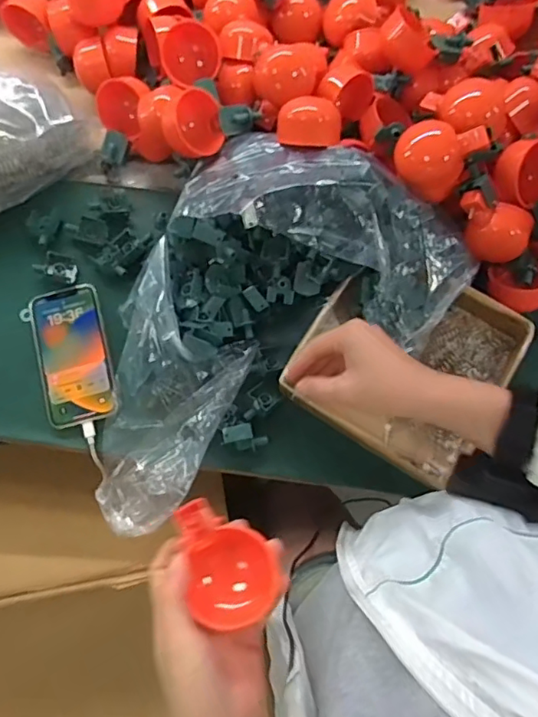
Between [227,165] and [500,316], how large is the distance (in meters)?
0.311

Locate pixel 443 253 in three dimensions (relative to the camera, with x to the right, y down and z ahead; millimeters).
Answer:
(165, -99, 533)

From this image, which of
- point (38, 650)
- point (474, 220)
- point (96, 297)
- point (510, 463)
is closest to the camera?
point (510, 463)

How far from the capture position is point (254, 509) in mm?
782

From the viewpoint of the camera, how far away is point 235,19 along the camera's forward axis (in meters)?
0.632

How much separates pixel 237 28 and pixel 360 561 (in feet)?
1.814

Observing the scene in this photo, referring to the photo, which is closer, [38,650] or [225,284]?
[225,284]

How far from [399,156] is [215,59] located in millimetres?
228

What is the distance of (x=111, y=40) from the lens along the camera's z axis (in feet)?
2.075

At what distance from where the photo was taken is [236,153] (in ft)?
1.833

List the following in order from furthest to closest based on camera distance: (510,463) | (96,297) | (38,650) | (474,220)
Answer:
(38,650), (96,297), (474,220), (510,463)

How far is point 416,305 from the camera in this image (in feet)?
1.805

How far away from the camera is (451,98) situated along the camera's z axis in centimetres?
55.0

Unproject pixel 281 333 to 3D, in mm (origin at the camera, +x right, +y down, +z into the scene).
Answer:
(13, -26, 584)

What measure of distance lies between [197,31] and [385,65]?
0.673 ft

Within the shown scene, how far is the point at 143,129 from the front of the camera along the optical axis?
60.0cm

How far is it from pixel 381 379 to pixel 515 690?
0.745ft

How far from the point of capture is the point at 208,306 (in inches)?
22.36

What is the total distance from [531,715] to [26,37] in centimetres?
81.4

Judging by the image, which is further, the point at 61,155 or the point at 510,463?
the point at 61,155

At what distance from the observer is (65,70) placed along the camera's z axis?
0.681m

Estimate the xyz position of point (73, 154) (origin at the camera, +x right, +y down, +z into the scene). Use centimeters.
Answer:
(-22.0, -23.1, 63.5)
